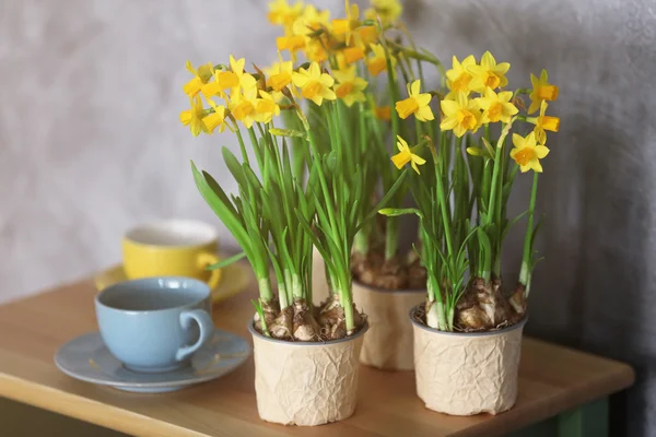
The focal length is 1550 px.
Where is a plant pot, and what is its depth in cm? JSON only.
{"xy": [306, 379], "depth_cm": 115.5}
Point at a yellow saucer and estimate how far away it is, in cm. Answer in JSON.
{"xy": [219, 294], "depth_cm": 143.2}
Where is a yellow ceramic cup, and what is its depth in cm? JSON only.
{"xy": [172, 250], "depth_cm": 142.6}
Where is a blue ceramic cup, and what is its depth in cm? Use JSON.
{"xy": [155, 321], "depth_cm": 122.6}
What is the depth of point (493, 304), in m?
1.165
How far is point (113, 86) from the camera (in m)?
1.734
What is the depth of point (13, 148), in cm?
188.7
